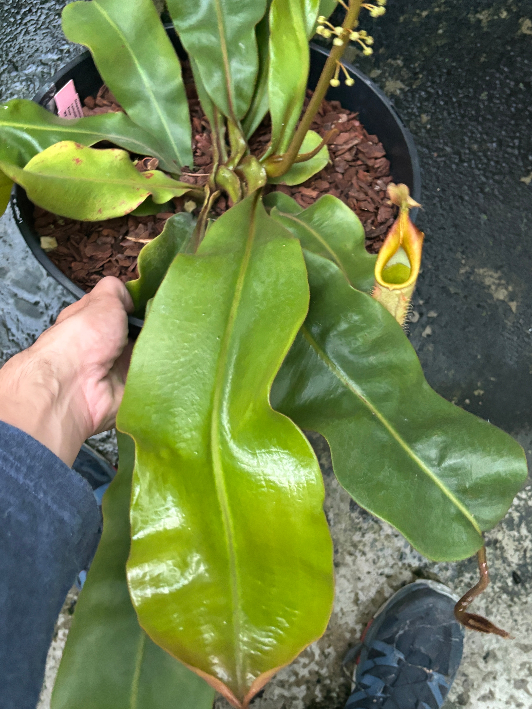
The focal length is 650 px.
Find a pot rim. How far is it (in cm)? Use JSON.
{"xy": [47, 98], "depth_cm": 61.7}
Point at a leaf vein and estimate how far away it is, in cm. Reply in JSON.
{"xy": [388, 427], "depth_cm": 46.4}
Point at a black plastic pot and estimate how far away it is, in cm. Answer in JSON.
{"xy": [346, 95], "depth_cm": 64.0}
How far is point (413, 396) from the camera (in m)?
0.469
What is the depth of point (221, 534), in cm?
41.2
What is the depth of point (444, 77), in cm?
80.2
